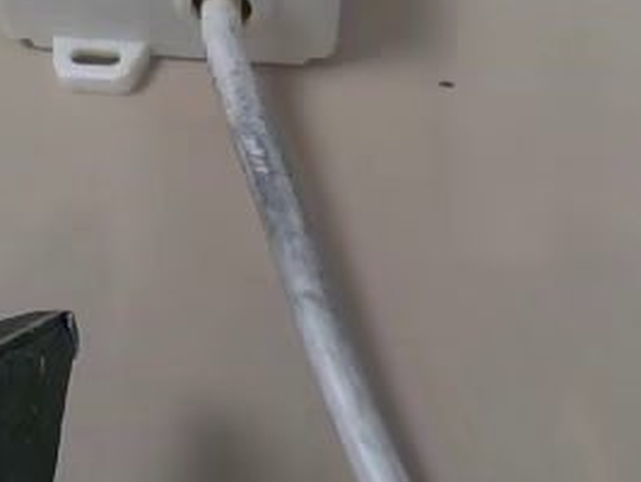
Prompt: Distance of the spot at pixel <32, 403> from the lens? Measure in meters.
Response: 0.09 meters.

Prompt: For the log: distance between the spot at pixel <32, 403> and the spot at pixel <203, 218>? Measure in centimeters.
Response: 7 centimeters.

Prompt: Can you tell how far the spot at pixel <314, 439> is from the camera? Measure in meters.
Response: 0.13 meters.

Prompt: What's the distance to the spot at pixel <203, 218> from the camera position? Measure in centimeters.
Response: 15 centimeters.

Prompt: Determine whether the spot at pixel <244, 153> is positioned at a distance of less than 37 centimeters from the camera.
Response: Yes.

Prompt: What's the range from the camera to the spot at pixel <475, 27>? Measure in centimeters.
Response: 18 centimeters.

